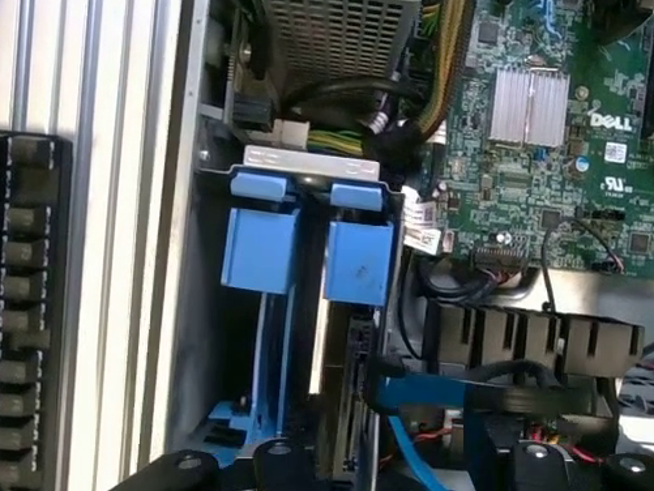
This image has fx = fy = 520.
Tell me the distance from the viewpoint to the spot at column 278, row 51. Report lengths in cm. A rough figure will do.
=> 21 centimeters
does the camera sit more than 10 centimeters from the spot at column 610, row 101
Yes or no?
=> yes
I want to know how far the spot at column 353, row 64 is from the camera. Report lengths in cm. A rough figure will do.
=> 23 centimeters
Give the 3D distance separating the spot at column 197, row 302 and the spot at column 165, row 357. Report lengths in cm. A rough figure will do.
=> 3 centimeters
What is the Euclidean distance between the spot at column 610, row 101 and the spot at column 118, row 323 in cm? A rough figure will do.
=> 34 centimeters
What depth would a depth sensor at the camera report for the spot at column 72, row 101 in cm? A rough figure will do.
=> 33 centimeters
What distance separates the spot at column 118, row 323 from the camera in cm? A rough figure will do.
=> 34 centimeters
